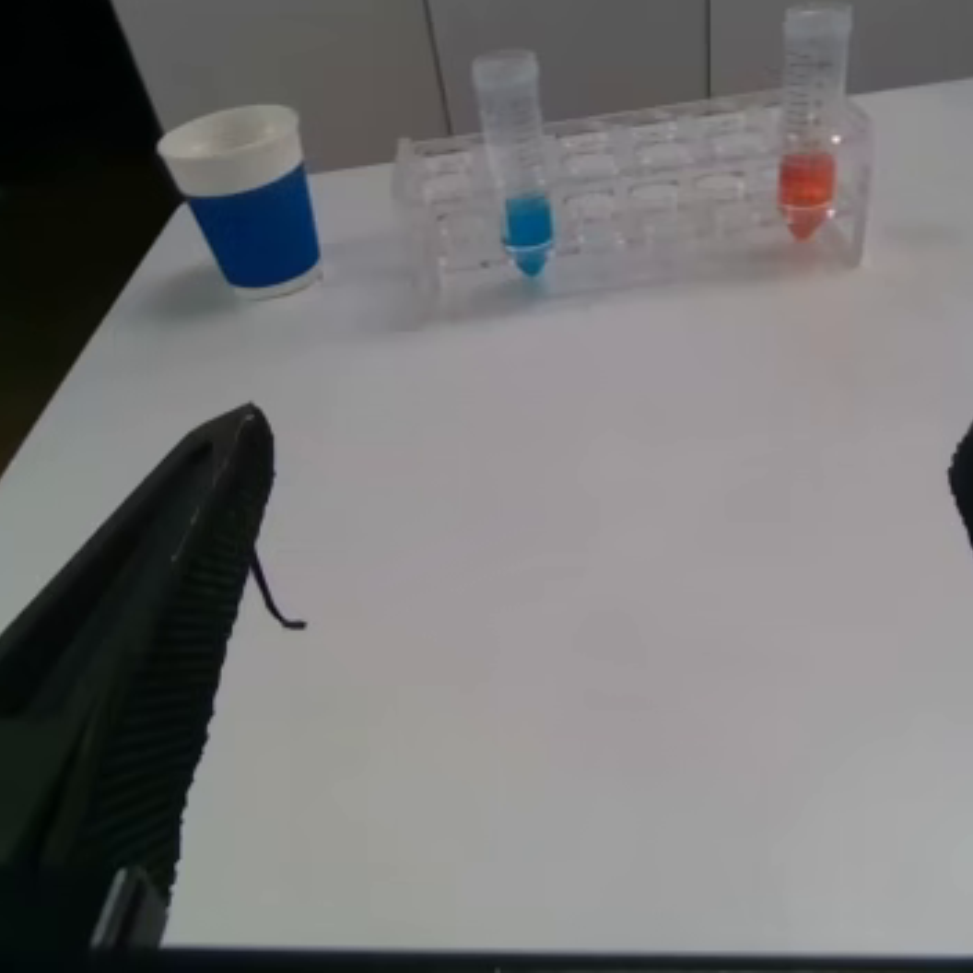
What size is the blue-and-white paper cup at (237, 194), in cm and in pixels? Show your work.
Real size ≈ 10.6 cm
Edge pixels: (224, 113), (255, 298)
Size in pixels = √((255 − 224)² + (298 − 113)²) = 188 px
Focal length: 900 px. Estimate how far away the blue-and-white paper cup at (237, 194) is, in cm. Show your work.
Depth = focal length × real size / size in pixels = 900 × 10.6 / 188 = 50.7 cm
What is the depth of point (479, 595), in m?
0.330
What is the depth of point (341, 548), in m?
0.360
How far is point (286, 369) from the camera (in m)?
0.467
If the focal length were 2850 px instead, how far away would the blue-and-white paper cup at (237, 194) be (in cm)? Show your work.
Depth = focal length × real size / size in pixels = 2850 × 10.6 / 188 = 160.7 cm
